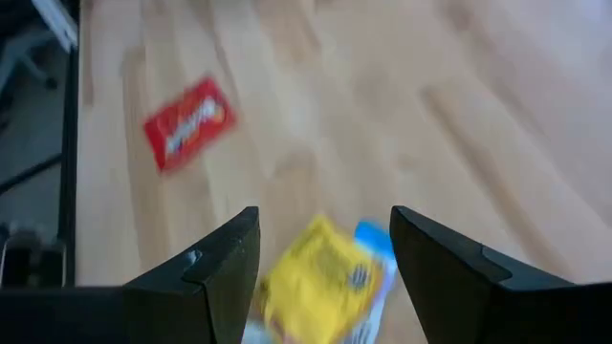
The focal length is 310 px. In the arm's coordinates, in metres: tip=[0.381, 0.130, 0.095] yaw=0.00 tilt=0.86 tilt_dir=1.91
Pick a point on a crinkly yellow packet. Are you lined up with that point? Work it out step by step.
Crinkly yellow packet: at (320, 284)
Spot straight below the gripper: (371, 256)
Error right in the image ≈ -0.028 m
Error up in the image ≈ -0.014 m
Image right, in the arm's axes = (cos(yaw), sin(yaw)) = (cos(0.00), sin(0.00)) = (1.000, 0.000)
Image up, in the arm's axes = (-sin(yaw), cos(yaw)) = (0.000, 1.000)
Move = error right · image right + error up · image up = -0.028 · (1.000, 0.000) + (-0.014) · (0.000, 1.000) = (-0.028, -0.014) m
New position = tip + move = (0.381, 0.130) + (-0.028, -0.014) = (0.353, 0.116) m
Length of the move = √((-0.028)² + (-0.014)²) = 0.031 m
Lined up (within 0.02 m)? 0.031 ≥ 0.02, so no
